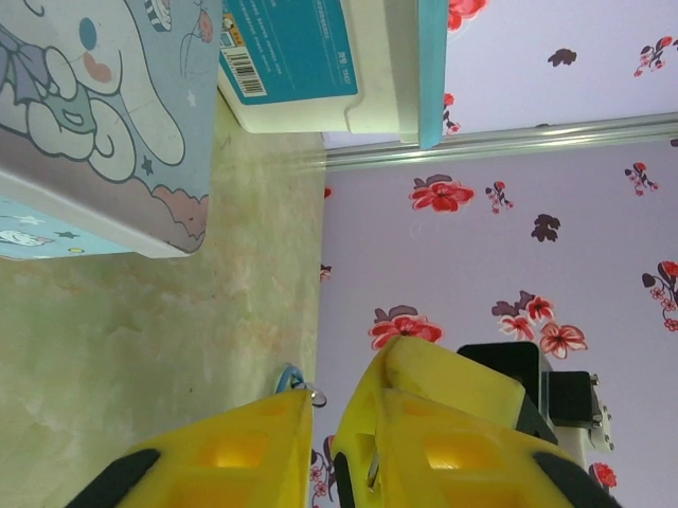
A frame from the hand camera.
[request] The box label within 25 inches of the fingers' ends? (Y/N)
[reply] Y.
